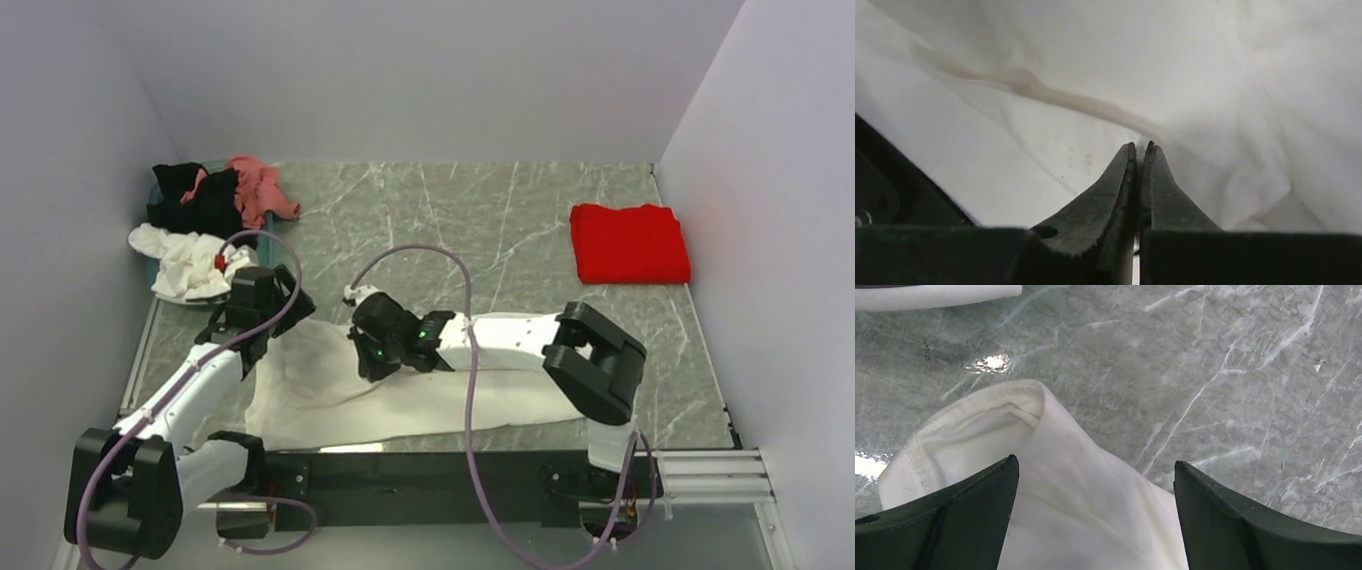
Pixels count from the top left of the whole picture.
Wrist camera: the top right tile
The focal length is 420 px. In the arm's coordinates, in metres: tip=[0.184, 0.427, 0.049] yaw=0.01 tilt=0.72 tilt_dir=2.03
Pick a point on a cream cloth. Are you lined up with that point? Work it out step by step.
Cream cloth: at (1254, 9)
Spot straight below the gripper: (1169, 132)
Offset right in the picture ≈ 0.031 m
Offset up in the picture ≈ 0.050 m
Picture right, in the arm's axes = (cos(yaw), sin(yaw)) = (cos(0.01), sin(0.01)) = (1.000, 0.010)
Picture up, in the arm's axes = (-sin(yaw), cos(yaw)) = (-0.010, 1.000)
Move = offset right × picture right + offset up × picture up = 0.031 × (1.000, 0.010) + 0.050 × (-0.010, 1.000) = (0.030, 0.050) m
New position = tip + move = (0.184, 0.427) + (0.030, 0.050) = (0.214, 0.477) m
Distance to move = √(0.030² + 0.050²) = 0.058 m
Lined up (within 0.02 m)? 0.058 ≥ 0.02, so no
